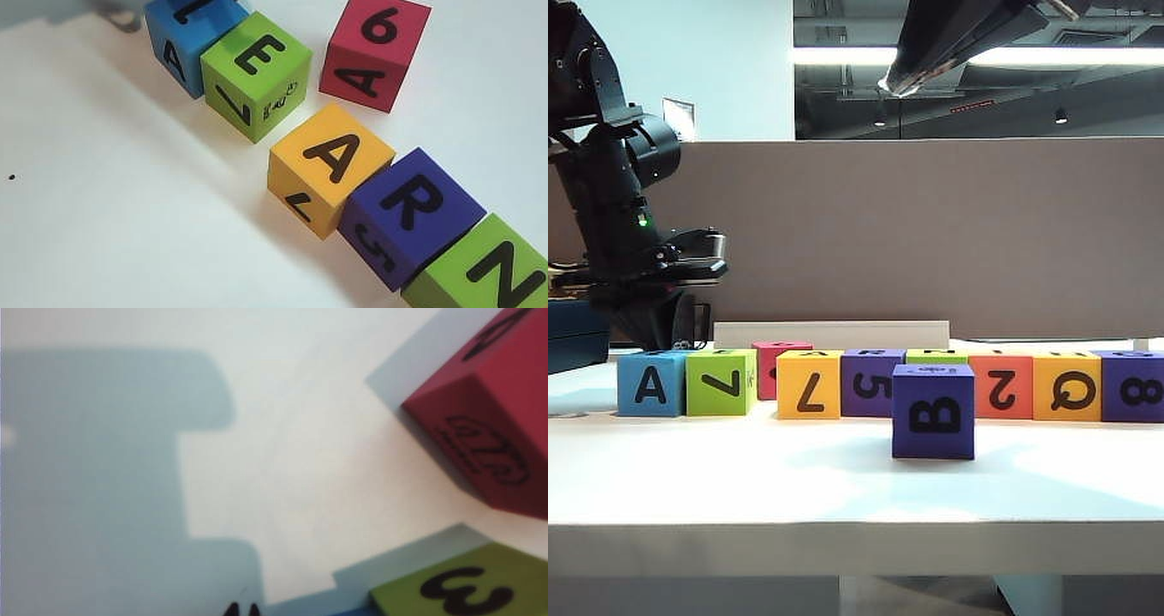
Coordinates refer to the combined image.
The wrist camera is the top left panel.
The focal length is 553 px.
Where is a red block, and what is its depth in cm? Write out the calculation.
Position in the image: (376, 48)
Opposite edges: (333, 33), (410, 62)
Size in the image = √((410 - 333)² + (62 - 33)²) = 82 px
Actual size ≈ 5.1 cm
Distance = focal length × actual size / size in the image = 553 × 5.1 / 82 = 34.4 cm
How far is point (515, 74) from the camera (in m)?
0.39
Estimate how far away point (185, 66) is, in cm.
36.2
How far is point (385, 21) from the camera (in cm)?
35.0
